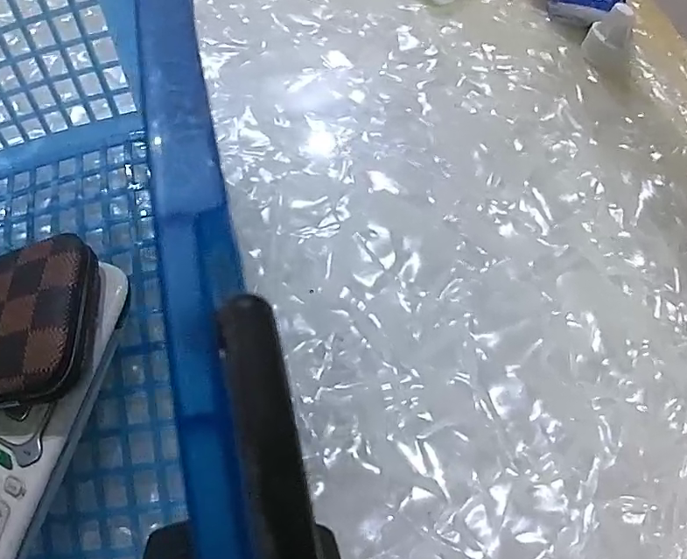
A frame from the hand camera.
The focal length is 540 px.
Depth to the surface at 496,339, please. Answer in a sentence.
The depth is 20.8 centimeters.

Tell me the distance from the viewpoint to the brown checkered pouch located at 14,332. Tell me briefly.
14.3 centimeters from the camera.

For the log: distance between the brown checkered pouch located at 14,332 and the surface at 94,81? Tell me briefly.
approx 13.7 centimeters

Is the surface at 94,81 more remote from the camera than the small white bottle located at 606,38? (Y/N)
N

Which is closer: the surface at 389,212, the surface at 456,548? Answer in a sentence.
That would be the surface at 456,548.

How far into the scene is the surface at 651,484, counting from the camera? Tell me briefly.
Estimated at 18.8 centimeters.

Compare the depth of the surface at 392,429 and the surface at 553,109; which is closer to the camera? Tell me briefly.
Should be the surface at 392,429.

